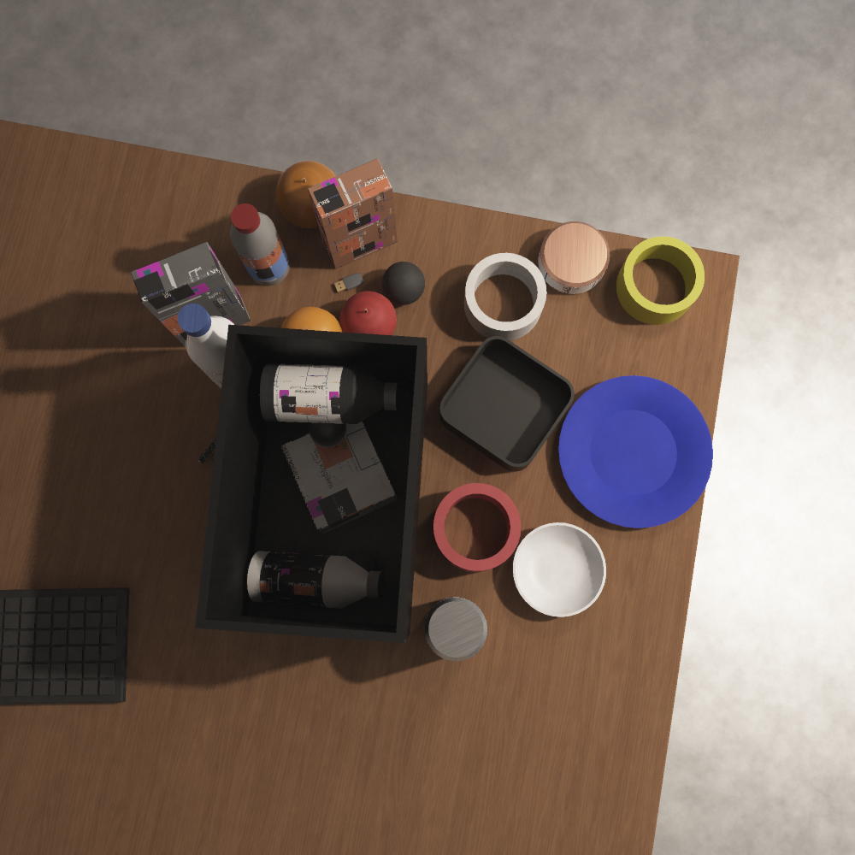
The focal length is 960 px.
Range to the bowl at (559,569)? Answer: Approx. 113.4 centimetres
Which is nearer in depth, point (794,200) or point (365,354)? Answer: Point (365,354)
Compute the norm of the vector from the bottle at (323,393) to the box at (187,286). Answer: Approx. 18.4 centimetres
